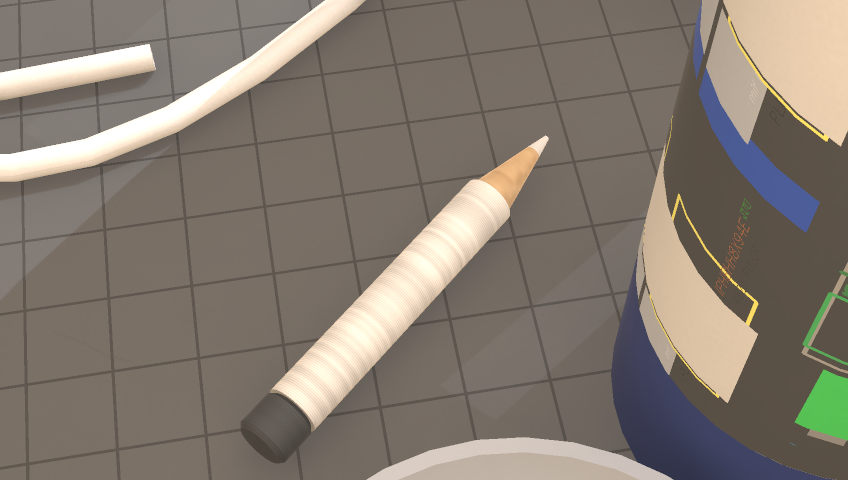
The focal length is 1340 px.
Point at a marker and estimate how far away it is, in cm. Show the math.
Position in the image: (385, 310)
Edge pixels: (381, 275), (421, 311)
Apparent size = sqrt((421 - 381)^2 + (311 - 275)^2) = 54 px
Real size ≈ 1.1 cm
Distance = focal length * real size / apparent size = 1340 * 1.1 / 54 = 27.3 cm
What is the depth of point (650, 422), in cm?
25.7
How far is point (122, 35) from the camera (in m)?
0.334
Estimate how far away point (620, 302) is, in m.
0.293
